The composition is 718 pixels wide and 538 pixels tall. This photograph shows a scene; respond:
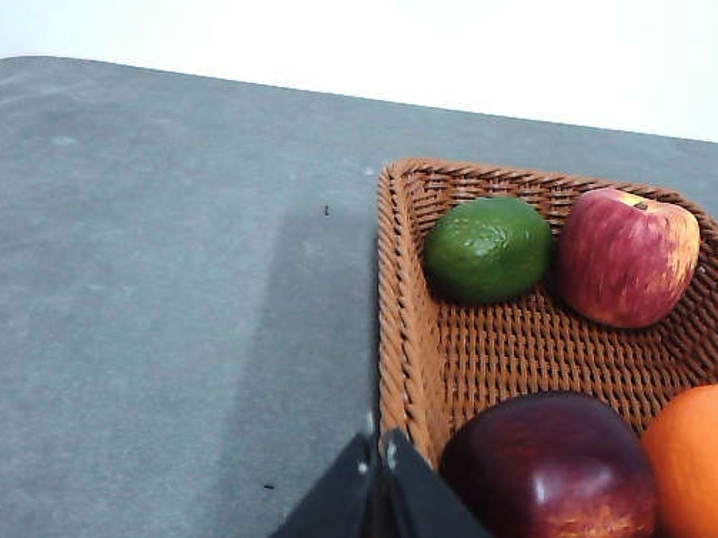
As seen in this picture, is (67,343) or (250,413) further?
(67,343)

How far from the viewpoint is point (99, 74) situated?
68.8 cm

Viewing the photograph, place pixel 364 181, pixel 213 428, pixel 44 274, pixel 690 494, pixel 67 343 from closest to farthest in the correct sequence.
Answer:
pixel 690 494 → pixel 213 428 → pixel 67 343 → pixel 44 274 → pixel 364 181

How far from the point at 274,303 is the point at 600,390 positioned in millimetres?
180

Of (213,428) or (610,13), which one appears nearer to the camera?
(213,428)

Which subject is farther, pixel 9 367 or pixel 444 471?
pixel 9 367

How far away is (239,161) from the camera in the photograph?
53.5cm

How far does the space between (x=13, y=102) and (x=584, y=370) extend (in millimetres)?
532

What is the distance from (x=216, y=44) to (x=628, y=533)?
64.4cm

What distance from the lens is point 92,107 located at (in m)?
0.599

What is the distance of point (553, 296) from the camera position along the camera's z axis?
0.380 meters

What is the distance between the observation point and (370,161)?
1.866ft

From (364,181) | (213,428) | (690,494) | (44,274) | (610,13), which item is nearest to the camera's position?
(690,494)

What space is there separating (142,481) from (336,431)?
8.2 centimetres

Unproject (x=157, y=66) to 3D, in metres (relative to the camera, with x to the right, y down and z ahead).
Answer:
(-0.215, -0.217, 0.717)

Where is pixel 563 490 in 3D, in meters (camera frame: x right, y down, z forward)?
(0.060, 0.065, 0.187)

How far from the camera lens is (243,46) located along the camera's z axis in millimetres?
701

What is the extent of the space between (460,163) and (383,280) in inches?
6.10

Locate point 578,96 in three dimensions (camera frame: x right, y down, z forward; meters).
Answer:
(0.242, -0.190, 0.714)

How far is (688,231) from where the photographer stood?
1.081 ft

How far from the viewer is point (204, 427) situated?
282 millimetres

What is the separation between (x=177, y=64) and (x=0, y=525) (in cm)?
57.7

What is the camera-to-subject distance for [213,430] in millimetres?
281
